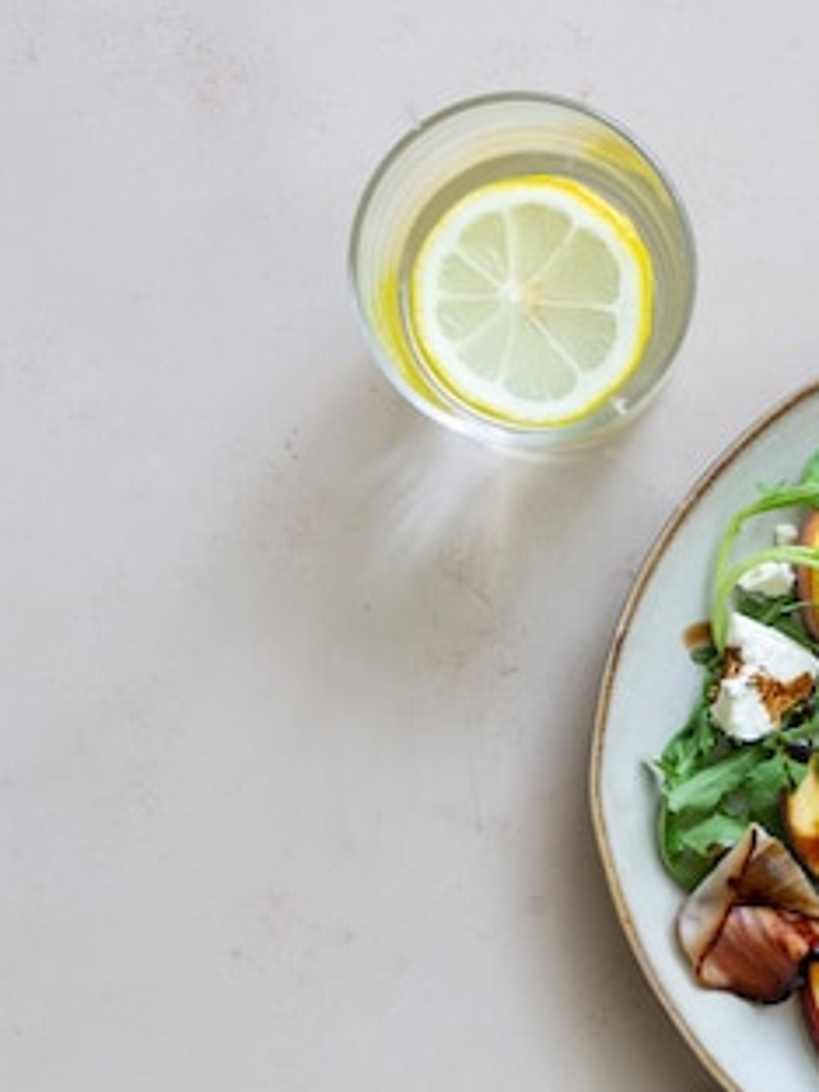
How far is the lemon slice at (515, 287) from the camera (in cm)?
76.4
